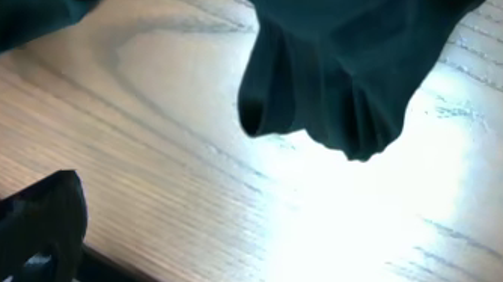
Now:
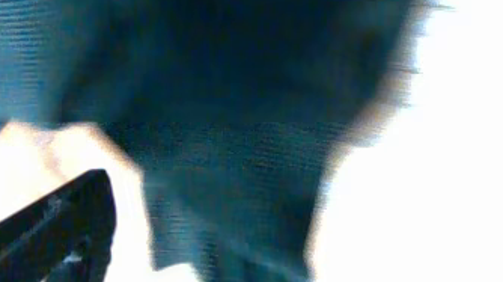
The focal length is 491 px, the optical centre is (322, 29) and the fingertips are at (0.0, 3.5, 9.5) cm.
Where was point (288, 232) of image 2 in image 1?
[398, 94]
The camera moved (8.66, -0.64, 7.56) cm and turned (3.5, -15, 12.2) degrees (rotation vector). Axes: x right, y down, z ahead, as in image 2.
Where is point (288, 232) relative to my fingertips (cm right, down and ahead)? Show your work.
Same point in image 1: (398, 94)
Lens distortion: small
Without the rotation = (398, 94) rotated by (-3.5, 15, -12.2) degrees = (556, 98)
Disparity in x = 556 - 288 = 268 px
Pixels from centre = 556 - 322 = 234 px
Depth = (focal length × move right - pixels from centre × move ahead) / disparity = (491 × 8.66 - 234 × 7.56) / 268 = (4252.06 - 1769.04) / 268 = 2483.02 / 268 = 9.3 cm
Right of the camera = (x - centre x) × depth / focal length = (288 - 322) × 9.3 / 491 = -0.6 cm
Down from the camera = (y - centre y) × depth / focal length = (232 - 29) × 9.3 / 491 = 3.8 cm
Offset = (right, down, depth) - fingertips = (-0.6, 3.8, 9.3) - (0.0, 3.5, 9.5) = (-0.6, 0.3, -0.2) cm
Between the fingers? yes
